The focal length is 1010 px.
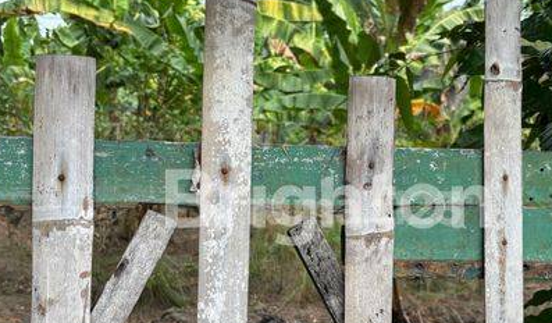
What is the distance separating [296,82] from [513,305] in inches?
204

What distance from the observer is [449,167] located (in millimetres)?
2434

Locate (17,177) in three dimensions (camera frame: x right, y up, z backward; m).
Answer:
(-0.58, -0.04, -2.30)

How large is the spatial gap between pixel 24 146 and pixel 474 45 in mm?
1647

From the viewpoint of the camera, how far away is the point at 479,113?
8.56 metres

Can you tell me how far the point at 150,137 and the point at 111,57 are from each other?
774 millimetres

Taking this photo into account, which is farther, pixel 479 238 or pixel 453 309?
pixel 453 309

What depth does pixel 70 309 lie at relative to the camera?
7.44 ft

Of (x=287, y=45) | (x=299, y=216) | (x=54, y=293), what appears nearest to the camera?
(x=54, y=293)

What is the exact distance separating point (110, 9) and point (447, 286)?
11.7 feet

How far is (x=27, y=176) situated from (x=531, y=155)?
121 cm

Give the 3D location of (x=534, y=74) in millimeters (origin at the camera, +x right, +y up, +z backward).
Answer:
(852, 287, -3291)

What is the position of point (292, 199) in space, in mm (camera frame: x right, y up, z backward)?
(40, -90, -2373)

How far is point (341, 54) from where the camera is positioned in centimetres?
662

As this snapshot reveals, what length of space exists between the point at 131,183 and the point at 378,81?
0.62 meters

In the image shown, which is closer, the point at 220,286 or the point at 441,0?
the point at 220,286

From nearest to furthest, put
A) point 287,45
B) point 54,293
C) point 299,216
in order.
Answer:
point 54,293
point 299,216
point 287,45

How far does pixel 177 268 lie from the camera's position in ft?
25.5

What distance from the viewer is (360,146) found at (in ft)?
7.78

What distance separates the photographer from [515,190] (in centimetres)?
241

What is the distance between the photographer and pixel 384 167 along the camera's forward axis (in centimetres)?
238

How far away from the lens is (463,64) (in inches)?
132

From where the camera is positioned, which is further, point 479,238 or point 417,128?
point 417,128
